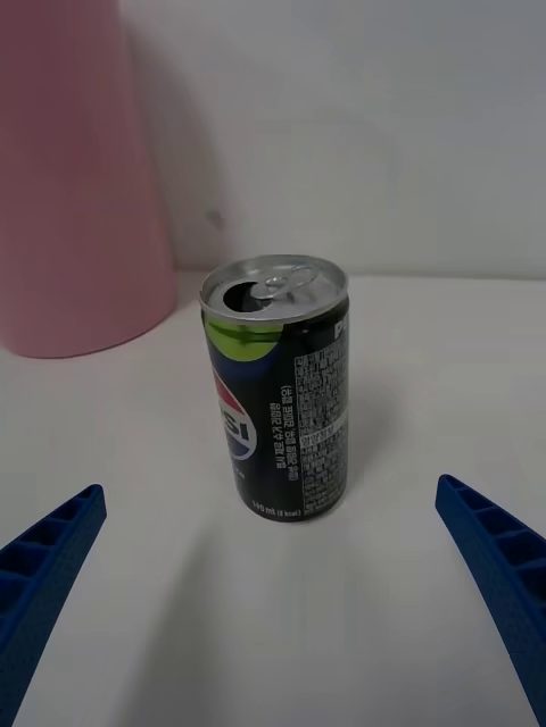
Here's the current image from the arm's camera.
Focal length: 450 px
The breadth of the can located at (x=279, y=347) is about 49 millimetres.
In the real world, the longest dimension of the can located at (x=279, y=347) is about 110 millimetres.
